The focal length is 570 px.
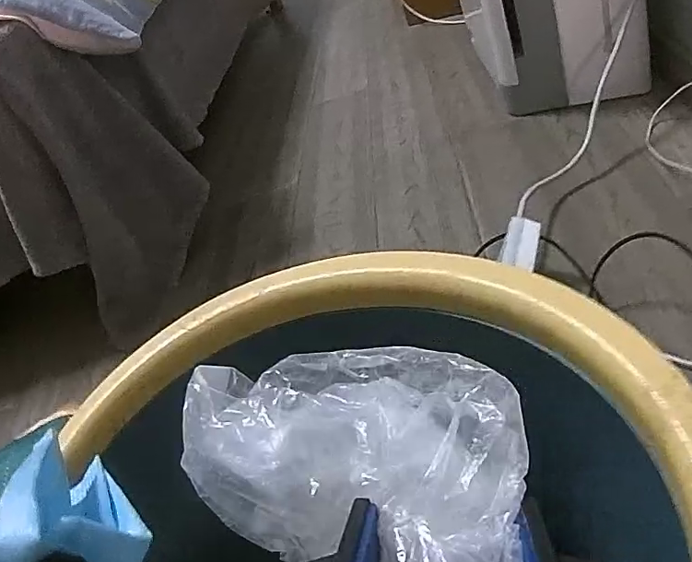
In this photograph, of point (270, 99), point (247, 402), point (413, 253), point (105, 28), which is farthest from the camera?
point (270, 99)

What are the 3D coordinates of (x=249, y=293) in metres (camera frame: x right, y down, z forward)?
(-0.039, 0.004, 0.229)

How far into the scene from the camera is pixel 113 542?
0.391 feet

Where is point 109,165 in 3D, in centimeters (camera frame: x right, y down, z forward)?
(-30.2, -15.4, 66.9)

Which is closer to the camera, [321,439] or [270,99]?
[321,439]

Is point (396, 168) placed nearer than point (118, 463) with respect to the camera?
No

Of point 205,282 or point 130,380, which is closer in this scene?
point 130,380

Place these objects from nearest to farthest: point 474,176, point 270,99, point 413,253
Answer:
point 413,253 < point 474,176 < point 270,99

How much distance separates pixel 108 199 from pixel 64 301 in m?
0.333

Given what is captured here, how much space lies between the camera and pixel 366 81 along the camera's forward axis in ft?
3.637

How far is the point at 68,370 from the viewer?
0.745 meters

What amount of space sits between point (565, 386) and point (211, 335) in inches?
5.46

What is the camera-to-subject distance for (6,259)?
2.200ft

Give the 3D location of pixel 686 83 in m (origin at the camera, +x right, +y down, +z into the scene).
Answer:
(0.472, -0.313, 0.687)

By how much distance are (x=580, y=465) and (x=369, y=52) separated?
1234mm

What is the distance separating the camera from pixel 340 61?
1.273 m

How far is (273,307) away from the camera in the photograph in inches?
8.84

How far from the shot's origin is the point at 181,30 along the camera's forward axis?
97.0 cm

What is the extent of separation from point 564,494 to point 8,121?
65.5 centimetres

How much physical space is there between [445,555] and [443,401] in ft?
0.112

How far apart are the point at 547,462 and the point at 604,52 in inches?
28.17

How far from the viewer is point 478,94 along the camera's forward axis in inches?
35.52

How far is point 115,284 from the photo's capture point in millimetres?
688
